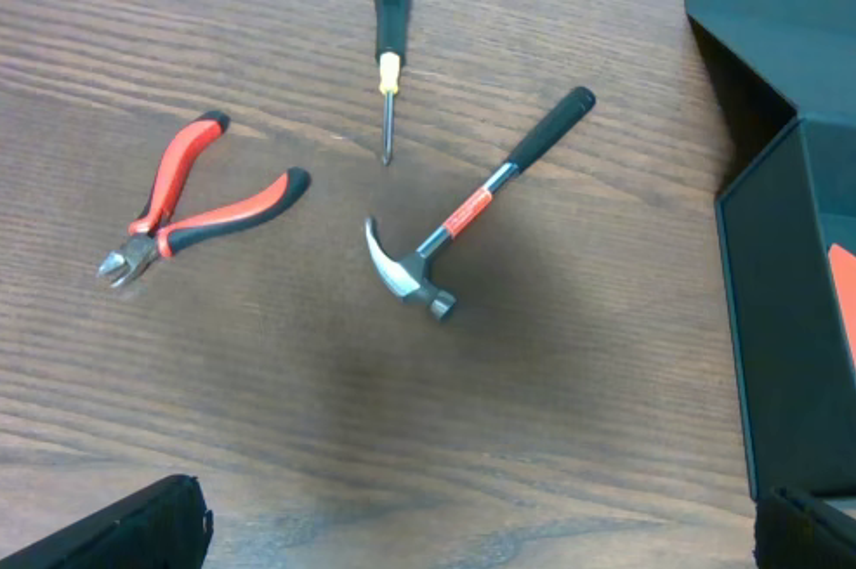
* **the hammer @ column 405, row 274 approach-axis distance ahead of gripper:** 19.6 cm
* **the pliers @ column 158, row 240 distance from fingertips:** 25.2 cm
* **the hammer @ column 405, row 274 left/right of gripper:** left
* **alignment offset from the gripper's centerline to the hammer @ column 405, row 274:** 4.0 cm left, then 3.7 cm down
